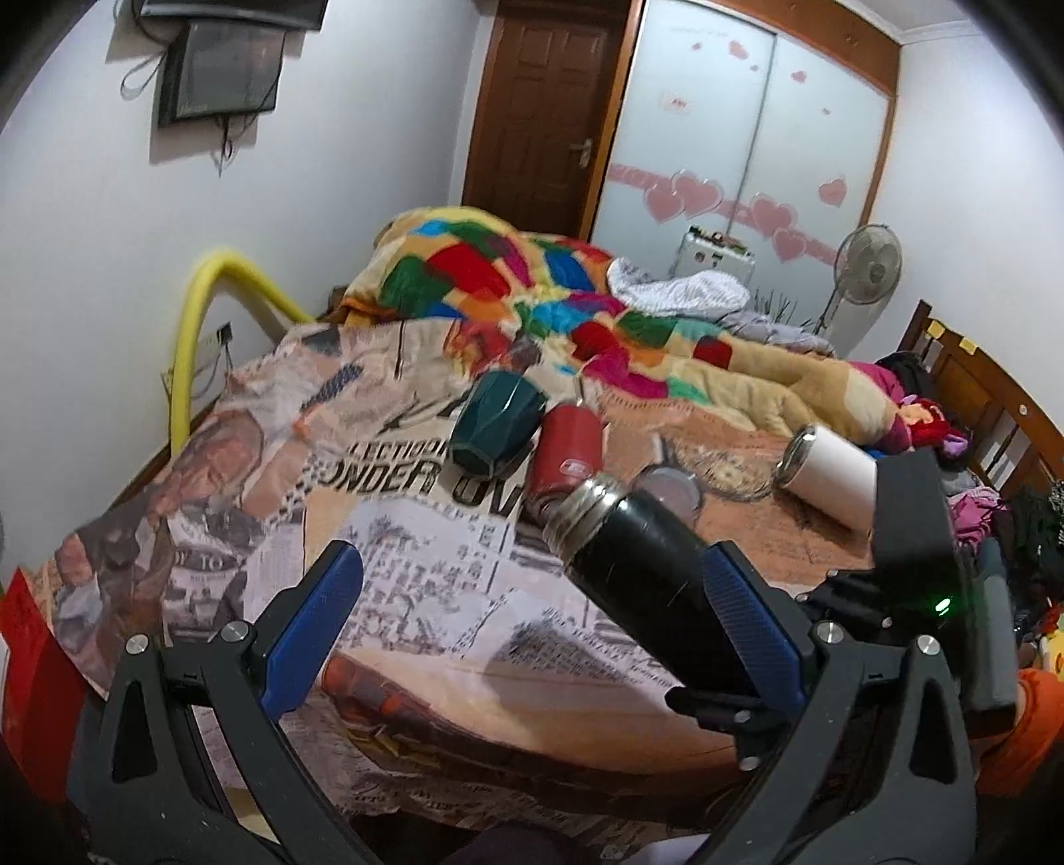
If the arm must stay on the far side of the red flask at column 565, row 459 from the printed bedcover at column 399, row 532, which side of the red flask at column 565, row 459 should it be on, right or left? right
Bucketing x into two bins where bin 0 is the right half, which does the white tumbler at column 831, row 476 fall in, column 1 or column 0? column 0
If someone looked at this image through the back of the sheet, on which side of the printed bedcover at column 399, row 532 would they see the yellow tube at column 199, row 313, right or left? right
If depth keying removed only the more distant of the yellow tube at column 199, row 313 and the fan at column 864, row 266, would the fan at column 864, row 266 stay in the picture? no
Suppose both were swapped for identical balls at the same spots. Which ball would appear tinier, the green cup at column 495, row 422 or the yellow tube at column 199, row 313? the yellow tube
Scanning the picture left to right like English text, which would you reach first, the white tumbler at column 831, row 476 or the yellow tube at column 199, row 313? the yellow tube
